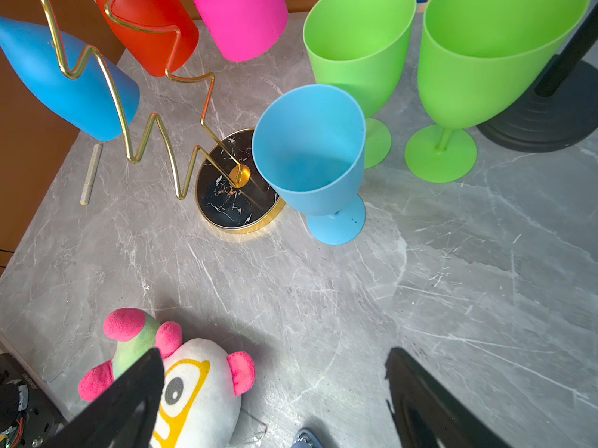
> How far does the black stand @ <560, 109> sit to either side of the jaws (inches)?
Something like 11.7 inches right.
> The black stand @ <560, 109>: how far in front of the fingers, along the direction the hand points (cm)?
I'd say 21.3 centimeters.
